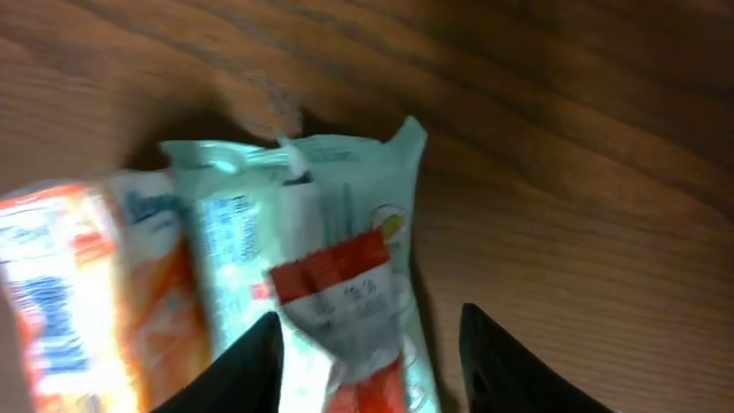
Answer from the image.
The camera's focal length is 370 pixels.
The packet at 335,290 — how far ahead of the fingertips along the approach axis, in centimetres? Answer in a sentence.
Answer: In the gripper's forward direction, the gap from the tips to the packet at 335,290 measures 0.7 centimetres.
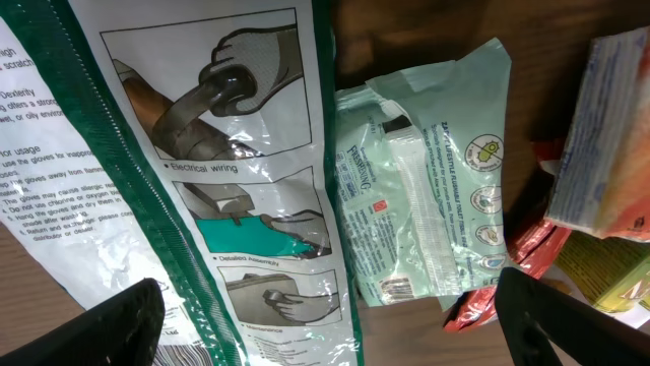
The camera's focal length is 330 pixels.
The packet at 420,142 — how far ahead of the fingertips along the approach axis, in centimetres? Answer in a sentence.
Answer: In the gripper's forward direction, the gap from the tips to the packet at 420,142 measures 3.6 centimetres.
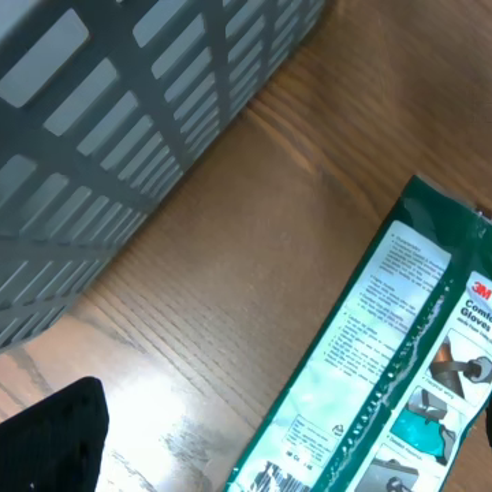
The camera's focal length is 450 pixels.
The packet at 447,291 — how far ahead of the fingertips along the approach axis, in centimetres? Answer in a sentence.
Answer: In the gripper's forward direction, the gap from the tips to the packet at 447,291 measures 21.3 centimetres.
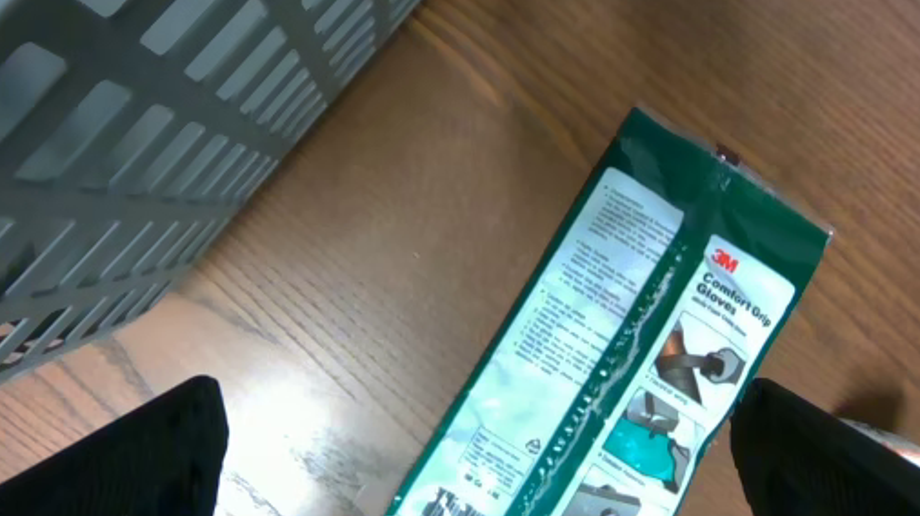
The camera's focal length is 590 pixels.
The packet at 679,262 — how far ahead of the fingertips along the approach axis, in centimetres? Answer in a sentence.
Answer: In the gripper's forward direction, the gap from the tips to the packet at 679,262 measures 21.2 centimetres.
